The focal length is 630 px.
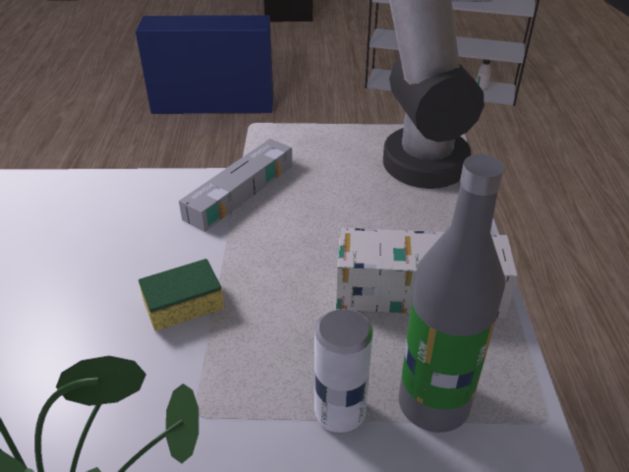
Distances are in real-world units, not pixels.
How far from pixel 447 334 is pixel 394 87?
495 mm

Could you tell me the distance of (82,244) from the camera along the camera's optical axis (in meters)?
0.863

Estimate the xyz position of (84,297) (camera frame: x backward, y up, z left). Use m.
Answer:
(-0.787, -0.076, 0.287)

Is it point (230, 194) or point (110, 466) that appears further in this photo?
point (230, 194)

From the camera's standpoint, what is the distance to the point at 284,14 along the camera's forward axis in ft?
10.609

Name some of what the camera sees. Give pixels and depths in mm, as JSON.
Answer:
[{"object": "sponge", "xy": [181, 294], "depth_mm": 737}, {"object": "can", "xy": [342, 369], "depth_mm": 571}]

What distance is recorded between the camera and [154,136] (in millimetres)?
2430

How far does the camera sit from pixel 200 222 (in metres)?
0.873

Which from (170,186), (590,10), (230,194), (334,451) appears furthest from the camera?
(590,10)

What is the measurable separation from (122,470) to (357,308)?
373 millimetres

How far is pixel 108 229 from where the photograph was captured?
886 millimetres

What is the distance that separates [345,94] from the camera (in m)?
2.677

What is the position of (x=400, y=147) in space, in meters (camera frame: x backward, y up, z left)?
(-0.981, 0.138, -0.133)

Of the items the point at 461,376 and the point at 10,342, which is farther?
the point at 10,342

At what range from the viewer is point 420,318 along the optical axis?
1.841 ft

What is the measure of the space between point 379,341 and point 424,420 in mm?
120

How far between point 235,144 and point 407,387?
6.126 ft

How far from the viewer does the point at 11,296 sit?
78.9 cm
